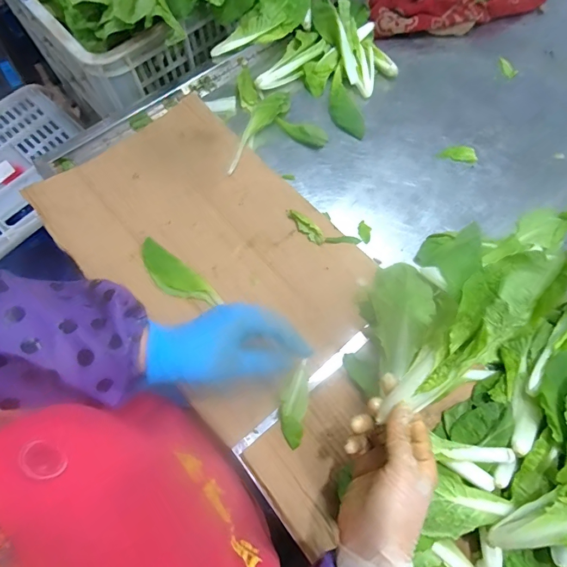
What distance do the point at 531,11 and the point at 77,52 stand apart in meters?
0.711

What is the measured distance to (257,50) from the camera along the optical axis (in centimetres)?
63.0

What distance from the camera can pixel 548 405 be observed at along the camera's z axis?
388 mm

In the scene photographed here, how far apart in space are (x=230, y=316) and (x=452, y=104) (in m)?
0.495

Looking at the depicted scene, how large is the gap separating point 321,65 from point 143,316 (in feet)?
1.561

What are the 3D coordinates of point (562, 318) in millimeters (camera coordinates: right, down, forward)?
(314, 39, 448)

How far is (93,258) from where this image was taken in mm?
478

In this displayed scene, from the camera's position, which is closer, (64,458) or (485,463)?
(64,458)

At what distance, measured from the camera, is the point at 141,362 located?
329 millimetres

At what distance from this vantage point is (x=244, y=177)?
21.97 inches

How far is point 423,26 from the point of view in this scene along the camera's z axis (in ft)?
2.042

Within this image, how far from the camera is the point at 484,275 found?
0.313 m

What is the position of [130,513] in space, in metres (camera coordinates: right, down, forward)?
(-0.074, 0.111, 0.193)

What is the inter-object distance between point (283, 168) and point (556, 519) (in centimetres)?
49.2

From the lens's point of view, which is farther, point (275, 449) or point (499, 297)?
point (275, 449)

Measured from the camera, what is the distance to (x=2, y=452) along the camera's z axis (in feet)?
0.556

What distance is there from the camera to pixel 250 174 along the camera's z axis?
1.835 ft

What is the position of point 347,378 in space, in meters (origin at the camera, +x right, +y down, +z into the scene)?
(0.075, 0.111, 0.465)

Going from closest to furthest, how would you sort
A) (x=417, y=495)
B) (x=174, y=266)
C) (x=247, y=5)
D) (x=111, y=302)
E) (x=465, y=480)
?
(x=417, y=495) → (x=111, y=302) → (x=465, y=480) → (x=174, y=266) → (x=247, y=5)

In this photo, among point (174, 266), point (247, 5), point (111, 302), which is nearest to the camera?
point (111, 302)

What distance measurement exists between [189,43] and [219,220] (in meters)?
0.324

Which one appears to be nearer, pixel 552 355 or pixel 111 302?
pixel 111 302

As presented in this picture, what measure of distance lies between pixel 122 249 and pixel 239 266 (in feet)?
0.480
